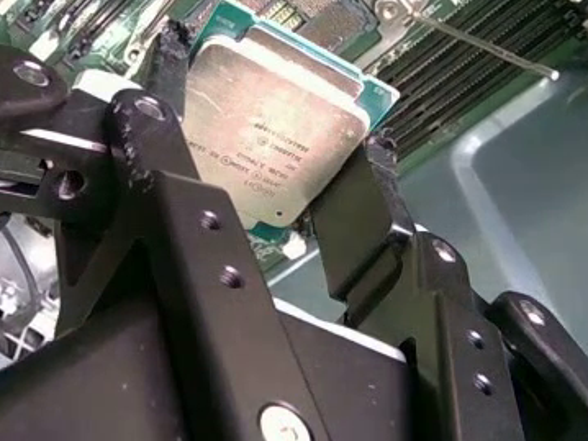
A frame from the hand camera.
Of the cpu near (275, 138) and the spot at pixel (447, 17), which has the smaller depth? -> the cpu near (275, 138)
ok so the spot at pixel (256, 281) and the spot at pixel (271, 76), which one is further away from the camera in this shot -> the spot at pixel (271, 76)
closest to cam between the spot at pixel (506, 54) and the spot at pixel (45, 79)? -> the spot at pixel (45, 79)
Based on this photo, what's the distance between the spot at pixel (472, 354) and the spot at pixel (45, 79)? (in inches) -> approximately 3.1 in
Find the depth of the spot at pixel (61, 436). (in inches) -> approximately 2.4 in
What's the range from the camera to the spot at pixel (472, 354)? (in inches) -> approximately 3.8 in
